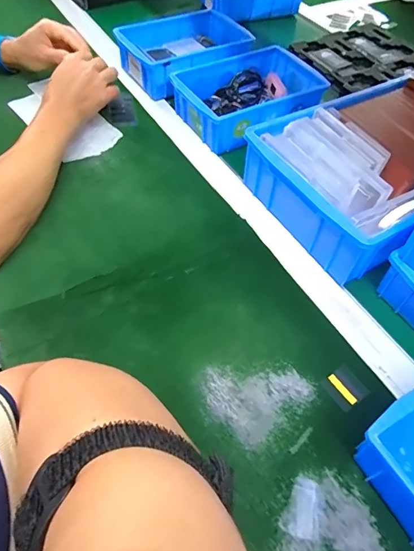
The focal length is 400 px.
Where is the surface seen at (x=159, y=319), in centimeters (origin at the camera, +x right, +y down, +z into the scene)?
(-4.7, 4.4, 40.1)

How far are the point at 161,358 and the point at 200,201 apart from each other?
0.22 m

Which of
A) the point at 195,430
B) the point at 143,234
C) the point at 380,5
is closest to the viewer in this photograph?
the point at 195,430

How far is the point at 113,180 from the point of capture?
0.51 meters

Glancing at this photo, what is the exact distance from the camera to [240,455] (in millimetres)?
333

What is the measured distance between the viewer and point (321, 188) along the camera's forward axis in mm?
445

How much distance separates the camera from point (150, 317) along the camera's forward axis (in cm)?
40.2

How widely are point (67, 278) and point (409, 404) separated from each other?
1.087 feet

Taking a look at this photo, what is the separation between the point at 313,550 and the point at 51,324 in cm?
28.8

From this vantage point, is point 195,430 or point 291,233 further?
point 291,233

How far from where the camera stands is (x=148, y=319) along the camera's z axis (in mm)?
400

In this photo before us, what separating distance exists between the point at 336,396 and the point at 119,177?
357 mm

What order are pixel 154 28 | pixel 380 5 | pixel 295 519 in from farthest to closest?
pixel 380 5 > pixel 154 28 > pixel 295 519

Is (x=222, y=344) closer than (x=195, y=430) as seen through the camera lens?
No

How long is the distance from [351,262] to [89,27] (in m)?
1.04

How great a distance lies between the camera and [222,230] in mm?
481

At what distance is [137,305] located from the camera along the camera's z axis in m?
0.41

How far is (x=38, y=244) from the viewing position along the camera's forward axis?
44.8cm

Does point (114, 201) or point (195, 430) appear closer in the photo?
point (195, 430)

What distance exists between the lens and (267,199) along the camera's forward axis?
498 millimetres

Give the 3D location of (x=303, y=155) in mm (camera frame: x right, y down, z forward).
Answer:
(114, -141, 471)

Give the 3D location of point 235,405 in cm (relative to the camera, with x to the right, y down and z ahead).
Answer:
(2.5, 11.4, 35.6)

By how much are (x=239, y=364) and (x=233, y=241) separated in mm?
153
